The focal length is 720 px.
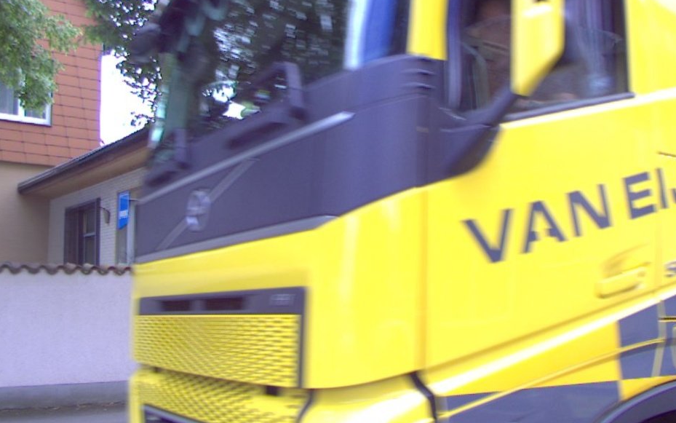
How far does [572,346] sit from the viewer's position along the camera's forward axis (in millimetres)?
2522

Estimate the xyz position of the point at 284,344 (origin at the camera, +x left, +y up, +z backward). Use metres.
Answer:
(0.25, -0.58, -3.22)

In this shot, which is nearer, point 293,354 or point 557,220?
point 557,220

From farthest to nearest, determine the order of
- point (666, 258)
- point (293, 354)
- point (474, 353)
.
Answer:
point (293, 354) > point (666, 258) > point (474, 353)

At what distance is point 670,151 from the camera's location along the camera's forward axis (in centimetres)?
289

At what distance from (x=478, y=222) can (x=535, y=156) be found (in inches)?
11.4

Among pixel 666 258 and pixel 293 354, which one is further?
pixel 293 354

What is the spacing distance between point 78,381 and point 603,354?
7.91 meters

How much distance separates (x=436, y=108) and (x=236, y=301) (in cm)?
171

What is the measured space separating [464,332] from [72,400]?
25.5ft

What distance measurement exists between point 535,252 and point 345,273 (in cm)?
77

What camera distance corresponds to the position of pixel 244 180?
3.77m

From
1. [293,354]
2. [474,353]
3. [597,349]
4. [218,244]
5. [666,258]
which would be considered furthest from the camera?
[218,244]

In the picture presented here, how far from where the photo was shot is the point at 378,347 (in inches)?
105

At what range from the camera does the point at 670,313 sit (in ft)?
9.22

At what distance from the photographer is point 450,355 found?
2.40 m

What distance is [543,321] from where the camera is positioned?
2.45 m

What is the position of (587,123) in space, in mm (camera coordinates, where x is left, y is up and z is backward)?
(-825, 274, -2454)

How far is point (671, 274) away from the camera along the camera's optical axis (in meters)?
2.83

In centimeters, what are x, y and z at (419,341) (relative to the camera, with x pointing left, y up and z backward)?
(-28, -43, -247)

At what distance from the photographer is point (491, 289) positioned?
7.86ft

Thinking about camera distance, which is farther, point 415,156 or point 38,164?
point 38,164

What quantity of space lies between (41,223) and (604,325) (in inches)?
680
